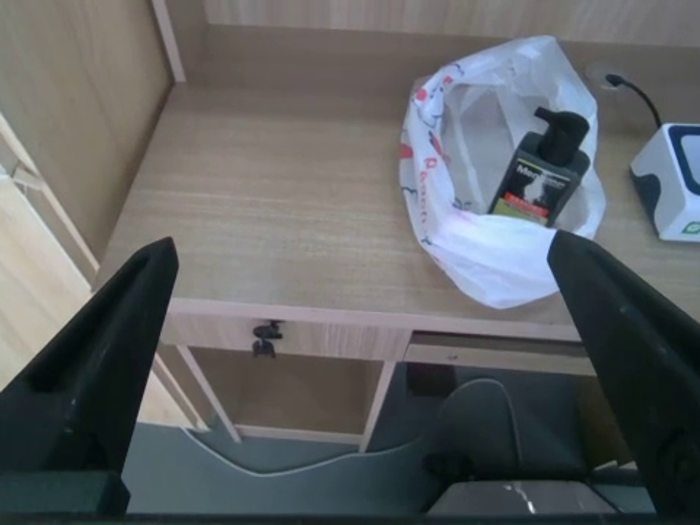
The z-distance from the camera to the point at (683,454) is 0.08 meters.
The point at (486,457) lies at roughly 1.07 meters from the camera.
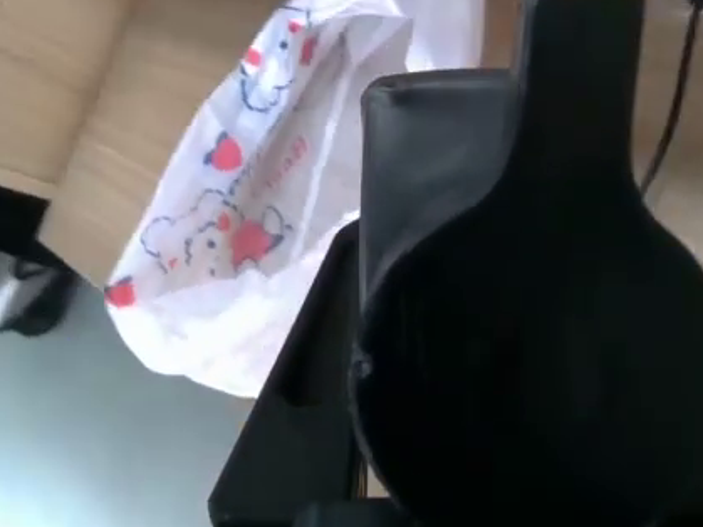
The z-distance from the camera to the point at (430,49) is 0.32 meters.
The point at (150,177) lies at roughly 0.57 meters from the camera.
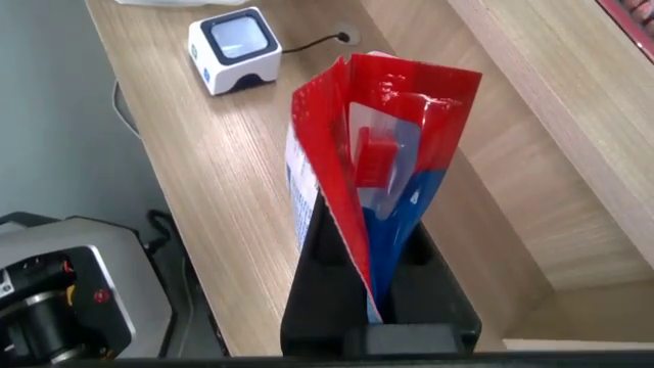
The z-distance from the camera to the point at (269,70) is 0.50 meters.
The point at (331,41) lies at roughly 0.61 meters from the camera.
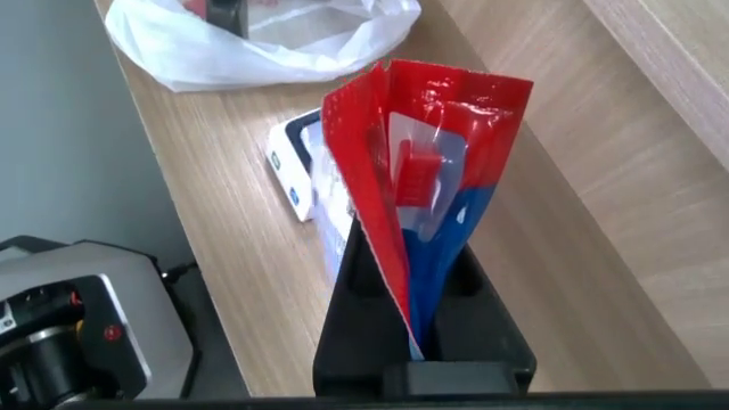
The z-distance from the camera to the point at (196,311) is 0.99 meters.
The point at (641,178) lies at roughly 0.43 meters from the camera.
